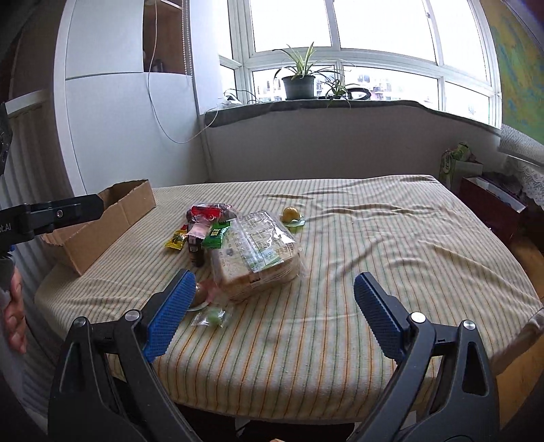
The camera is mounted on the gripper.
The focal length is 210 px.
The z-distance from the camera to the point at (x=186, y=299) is 0.094 m.
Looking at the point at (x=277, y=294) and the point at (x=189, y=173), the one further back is the point at (x=189, y=173).
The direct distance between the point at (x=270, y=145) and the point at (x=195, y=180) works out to 0.347 m.
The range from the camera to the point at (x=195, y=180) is 0.847 m.
